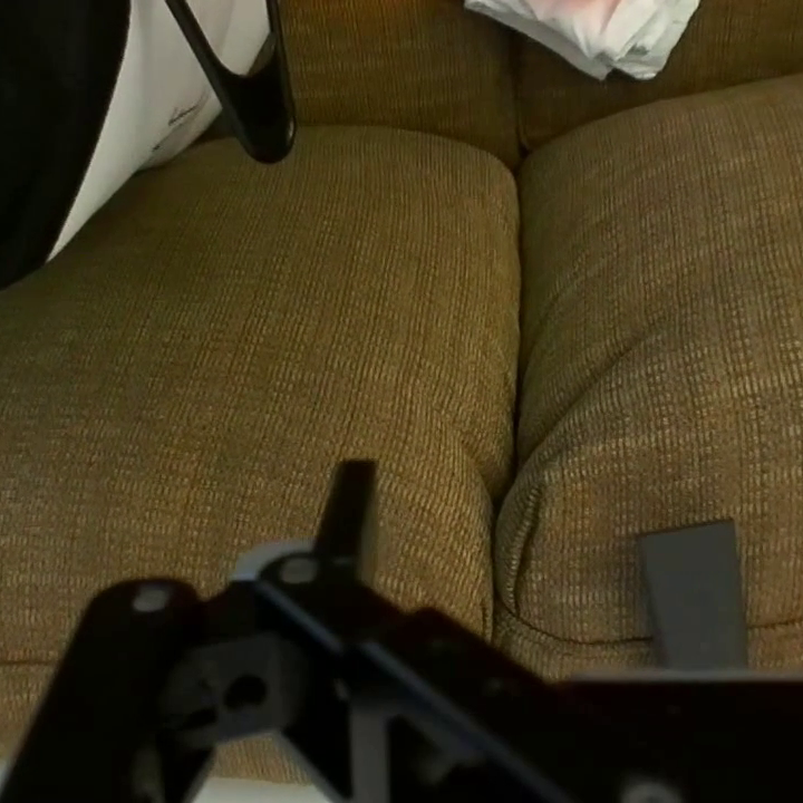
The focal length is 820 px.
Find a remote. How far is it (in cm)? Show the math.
Position in the image: (695, 597)
Edges: (642, 606), (743, 595)
Apparent span = √((743 − 642)² + (606 − 595)²) = 102 px
Real span ≈ 5.0 cm
Depth = focal length × real span ÷ apparent span = 820 × 5.0 ÷ 102 = 40.2 cm
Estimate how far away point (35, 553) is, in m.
0.45
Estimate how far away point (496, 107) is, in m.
0.68
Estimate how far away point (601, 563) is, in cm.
43.3
